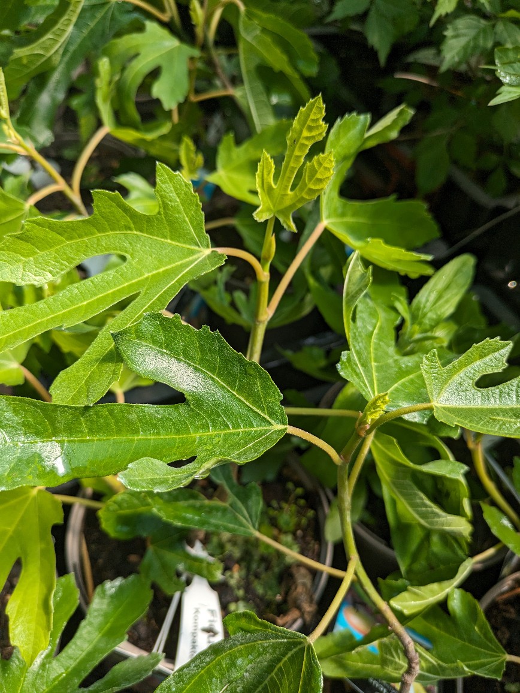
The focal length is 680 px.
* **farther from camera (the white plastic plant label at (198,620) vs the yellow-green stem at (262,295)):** white plastic plant label
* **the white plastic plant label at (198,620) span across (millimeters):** 27
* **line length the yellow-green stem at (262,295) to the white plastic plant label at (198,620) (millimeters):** 222
